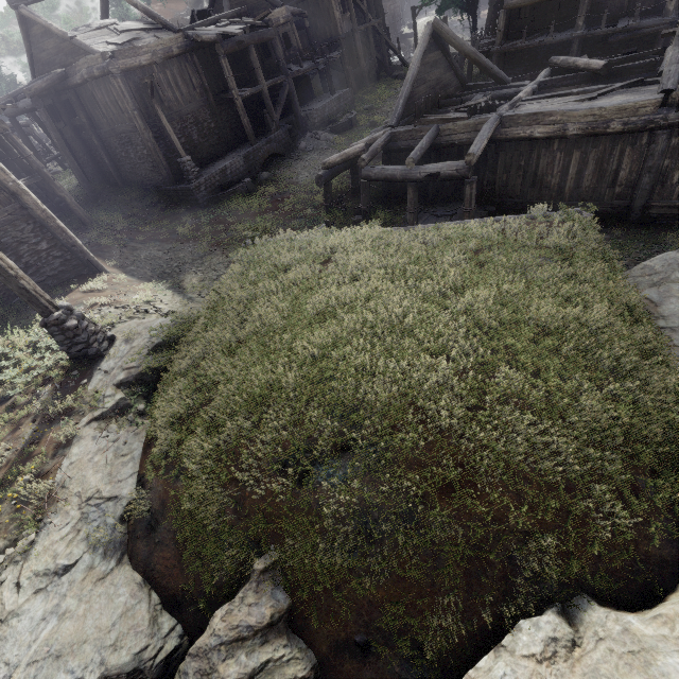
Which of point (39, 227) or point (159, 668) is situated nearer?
point (159, 668)

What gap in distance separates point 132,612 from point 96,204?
22.7 meters

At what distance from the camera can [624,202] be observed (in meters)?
11.4

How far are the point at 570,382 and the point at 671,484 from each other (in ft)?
4.72

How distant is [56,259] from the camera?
39.4ft

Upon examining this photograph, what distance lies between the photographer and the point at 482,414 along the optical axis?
4.39 metres

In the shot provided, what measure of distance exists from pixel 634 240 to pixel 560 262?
7.61 metres

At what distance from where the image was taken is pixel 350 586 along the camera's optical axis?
3.94m

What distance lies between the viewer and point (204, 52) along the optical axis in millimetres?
19578

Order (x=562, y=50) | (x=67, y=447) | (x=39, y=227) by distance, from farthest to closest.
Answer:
(x=562, y=50) → (x=39, y=227) → (x=67, y=447)

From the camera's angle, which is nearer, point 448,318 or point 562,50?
point 448,318

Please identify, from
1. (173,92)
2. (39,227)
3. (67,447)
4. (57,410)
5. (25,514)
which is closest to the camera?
(25,514)

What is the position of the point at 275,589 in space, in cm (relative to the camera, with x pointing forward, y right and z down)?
(417, -79, 307)

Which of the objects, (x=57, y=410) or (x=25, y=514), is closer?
(x=25, y=514)

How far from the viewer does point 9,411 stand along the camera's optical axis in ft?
24.0

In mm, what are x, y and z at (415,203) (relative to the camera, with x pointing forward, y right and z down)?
(13641, 3048, -5478)

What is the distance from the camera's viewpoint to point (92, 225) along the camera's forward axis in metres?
16.8

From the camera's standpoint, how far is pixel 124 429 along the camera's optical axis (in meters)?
6.55

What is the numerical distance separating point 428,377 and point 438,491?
57.7 inches

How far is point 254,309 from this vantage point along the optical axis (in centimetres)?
666

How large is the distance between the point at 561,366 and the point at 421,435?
2133 mm

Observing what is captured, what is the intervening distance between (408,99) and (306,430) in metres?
16.9

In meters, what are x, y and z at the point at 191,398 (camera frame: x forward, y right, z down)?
(5.86, -2.55, 1.02)
